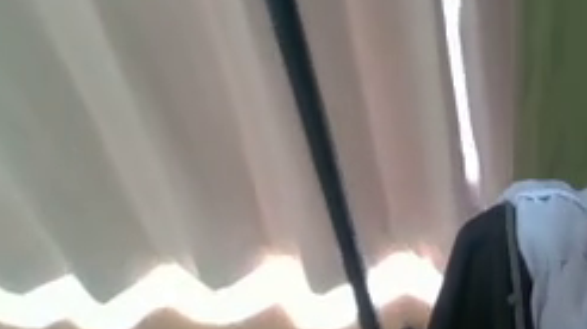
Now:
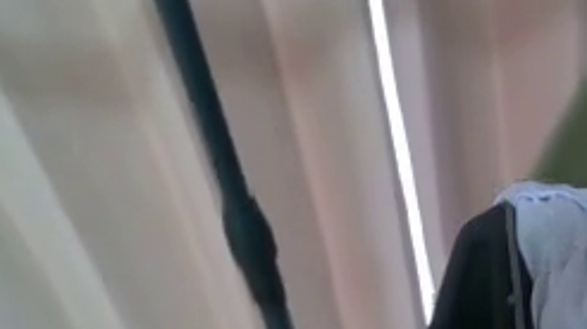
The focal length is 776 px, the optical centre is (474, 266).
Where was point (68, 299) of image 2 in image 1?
[56, 19]
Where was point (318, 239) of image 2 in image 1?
out of view
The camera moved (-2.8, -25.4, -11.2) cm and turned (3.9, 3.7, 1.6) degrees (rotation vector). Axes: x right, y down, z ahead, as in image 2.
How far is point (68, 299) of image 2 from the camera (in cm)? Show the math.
In image 1: (56, 19)
Lens distortion: small
With the camera's turn undone = (56, 19) rotated by (-3.9, -3.7, -1.6) degrees = (-9, 80)
Disparity in y = 80 - 299 = -219 px
Pixels from centre = 80 - 266 = -186 px
Depth = (focal length * move down - pixels from centre * move ahead) / disparity = (776 * (-25.4) - (-186) * (-11.2)) / (-219) = (-19710.4 - 2083.2) / (-219) = -21793.6 / (-219) = 99.5 cm
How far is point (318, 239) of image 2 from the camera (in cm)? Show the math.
In image 1: out of view, so can't triangulate
Estimated depth: about 95.0 cm
